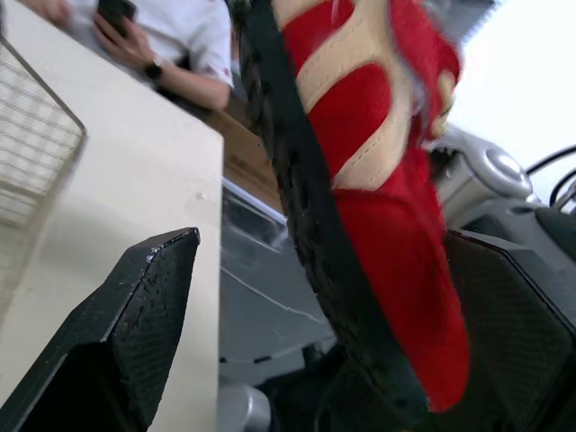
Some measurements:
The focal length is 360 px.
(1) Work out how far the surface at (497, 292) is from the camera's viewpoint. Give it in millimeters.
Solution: Close to 74 millimeters.
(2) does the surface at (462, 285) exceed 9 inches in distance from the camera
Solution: no
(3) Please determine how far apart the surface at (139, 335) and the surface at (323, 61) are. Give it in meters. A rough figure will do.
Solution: Best guess: 0.08 meters.
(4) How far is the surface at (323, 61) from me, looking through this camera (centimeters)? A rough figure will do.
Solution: Depth: 10 centimeters.
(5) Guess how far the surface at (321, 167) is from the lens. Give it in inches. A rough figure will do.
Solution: Its depth is about 4 inches.
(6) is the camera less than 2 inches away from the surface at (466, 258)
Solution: no
